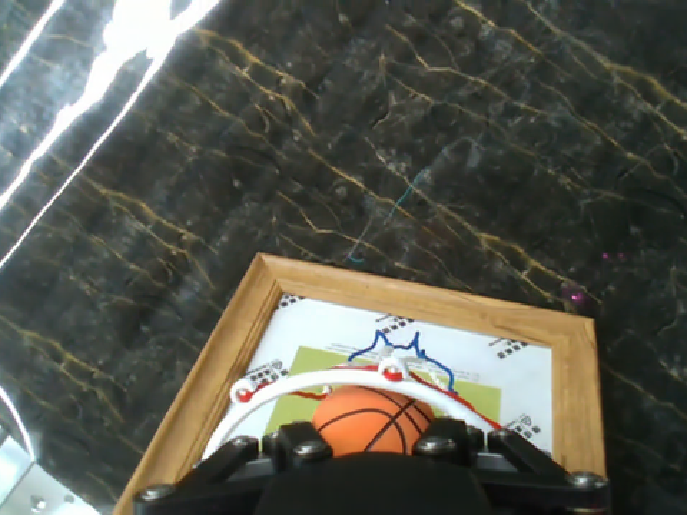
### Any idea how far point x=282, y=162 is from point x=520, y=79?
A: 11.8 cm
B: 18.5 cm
B: 18.5 cm

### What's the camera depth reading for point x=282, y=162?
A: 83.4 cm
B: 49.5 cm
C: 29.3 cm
B: 49.5 cm

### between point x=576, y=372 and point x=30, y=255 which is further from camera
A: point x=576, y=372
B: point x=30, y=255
B: point x=30, y=255

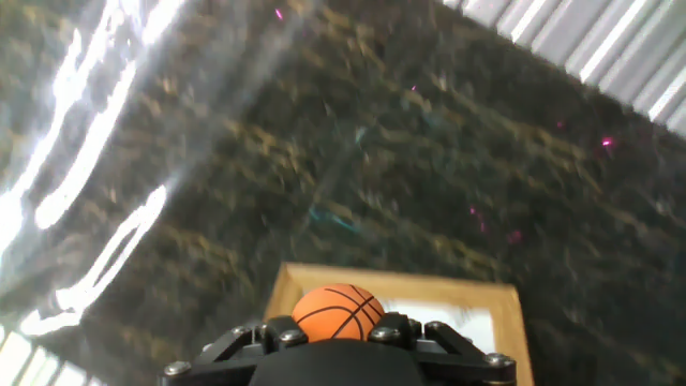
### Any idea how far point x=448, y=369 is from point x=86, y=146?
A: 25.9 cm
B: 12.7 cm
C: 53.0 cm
C: 53.0 cm

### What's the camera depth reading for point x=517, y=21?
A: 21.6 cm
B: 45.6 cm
B: 45.6 cm

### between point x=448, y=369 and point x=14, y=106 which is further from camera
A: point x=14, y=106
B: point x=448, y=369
A: point x=14, y=106

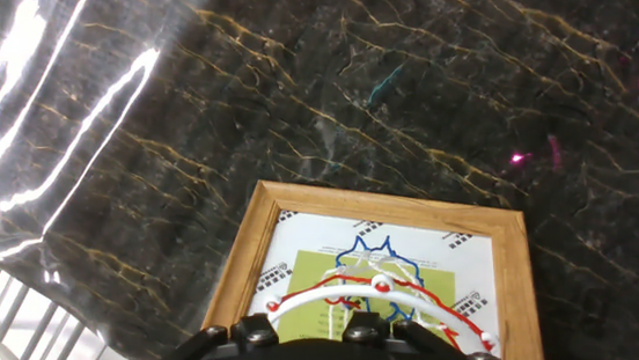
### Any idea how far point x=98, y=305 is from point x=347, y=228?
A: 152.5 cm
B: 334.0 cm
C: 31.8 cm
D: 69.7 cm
C: 31.8 cm

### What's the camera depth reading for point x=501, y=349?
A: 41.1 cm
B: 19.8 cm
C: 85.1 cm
A: 41.1 cm

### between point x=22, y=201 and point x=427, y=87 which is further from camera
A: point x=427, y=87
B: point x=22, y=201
B: point x=22, y=201

